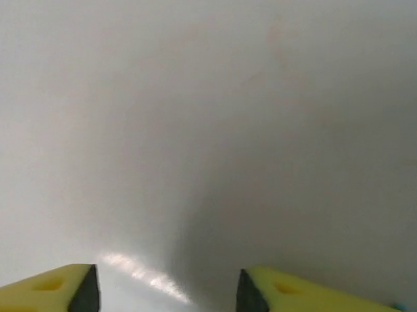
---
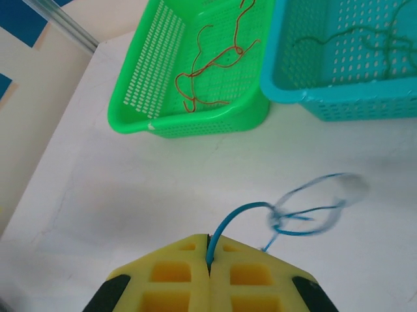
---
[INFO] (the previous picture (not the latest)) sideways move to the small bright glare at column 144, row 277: Left by 0.7 cm
